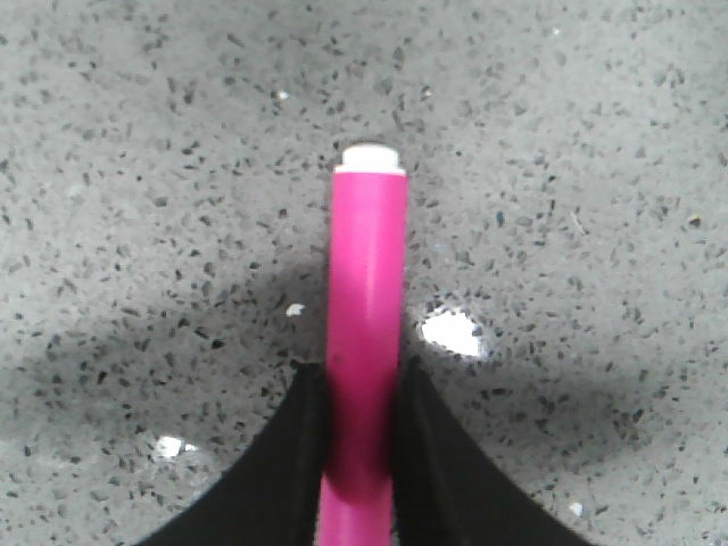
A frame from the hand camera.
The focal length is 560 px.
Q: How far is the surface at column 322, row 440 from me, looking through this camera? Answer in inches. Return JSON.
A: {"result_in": 3.4}
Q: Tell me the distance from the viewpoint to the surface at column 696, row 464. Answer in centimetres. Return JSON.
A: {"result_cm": 13.4}
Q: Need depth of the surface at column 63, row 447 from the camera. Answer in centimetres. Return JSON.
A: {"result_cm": 12.3}
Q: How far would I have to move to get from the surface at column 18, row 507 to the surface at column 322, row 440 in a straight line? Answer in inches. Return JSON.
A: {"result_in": 3.3}
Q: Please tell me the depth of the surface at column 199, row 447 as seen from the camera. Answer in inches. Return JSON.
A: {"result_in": 4.9}
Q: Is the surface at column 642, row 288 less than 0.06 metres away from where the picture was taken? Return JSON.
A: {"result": false}
